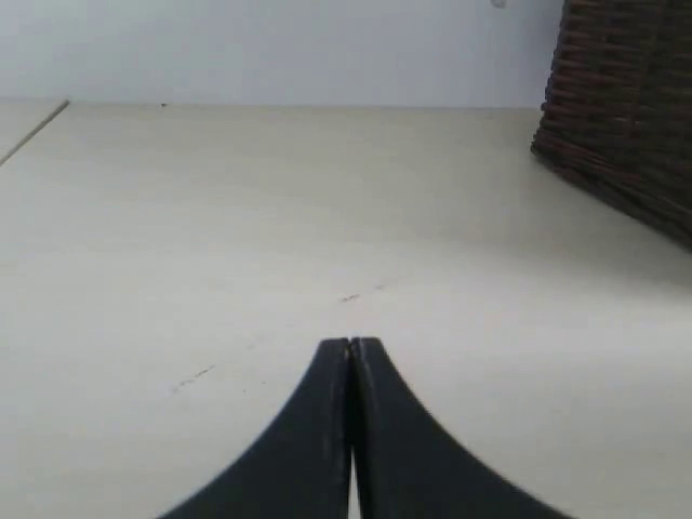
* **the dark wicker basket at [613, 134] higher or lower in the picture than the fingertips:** higher
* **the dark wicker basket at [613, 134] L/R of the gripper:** right
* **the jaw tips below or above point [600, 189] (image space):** below
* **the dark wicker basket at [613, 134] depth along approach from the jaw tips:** 0.360 m
